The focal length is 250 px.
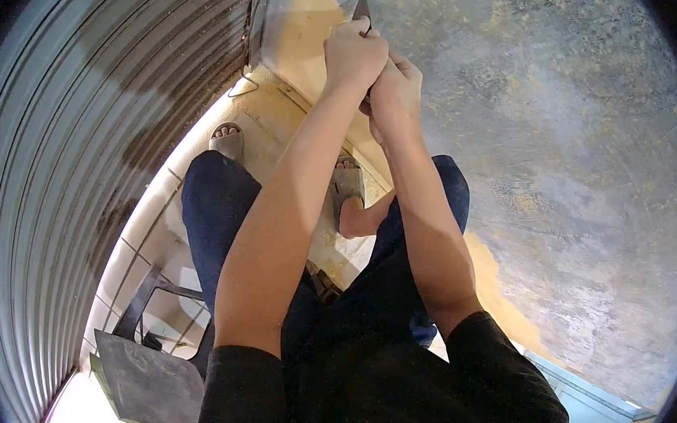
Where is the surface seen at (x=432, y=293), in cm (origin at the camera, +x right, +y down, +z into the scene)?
(13.4, 11.5, 31.9)

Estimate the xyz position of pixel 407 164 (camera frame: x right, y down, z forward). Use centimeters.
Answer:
(7.5, -5.1, 25.9)

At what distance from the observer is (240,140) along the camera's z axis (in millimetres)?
665

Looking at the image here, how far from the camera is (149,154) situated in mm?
495

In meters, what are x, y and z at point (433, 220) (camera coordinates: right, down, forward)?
(0.113, 0.010, 0.279)

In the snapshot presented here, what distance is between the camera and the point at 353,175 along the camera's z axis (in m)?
0.763

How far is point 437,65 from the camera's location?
0.318m

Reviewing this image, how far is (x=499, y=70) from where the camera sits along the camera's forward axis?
0.794 feet

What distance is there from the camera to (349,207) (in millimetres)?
735

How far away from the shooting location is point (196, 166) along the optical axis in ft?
0.783

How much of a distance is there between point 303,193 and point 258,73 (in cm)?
67.7

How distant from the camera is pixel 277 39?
0.515 metres

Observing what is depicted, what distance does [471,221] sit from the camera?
65.1 centimetres

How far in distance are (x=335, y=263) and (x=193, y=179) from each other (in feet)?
2.200

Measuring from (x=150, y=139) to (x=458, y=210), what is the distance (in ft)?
2.206
